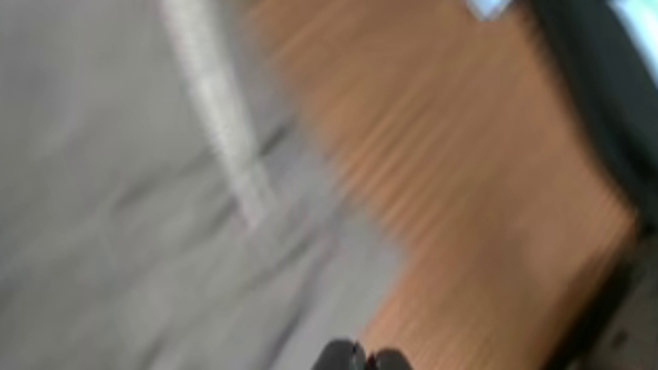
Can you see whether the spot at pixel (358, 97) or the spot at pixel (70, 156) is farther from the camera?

spot at pixel (358, 97)

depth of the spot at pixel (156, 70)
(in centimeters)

29.9

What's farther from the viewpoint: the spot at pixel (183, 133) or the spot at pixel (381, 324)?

spot at pixel (381, 324)

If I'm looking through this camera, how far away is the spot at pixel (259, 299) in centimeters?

32.8

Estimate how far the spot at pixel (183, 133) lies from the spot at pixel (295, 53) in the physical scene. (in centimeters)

6.9

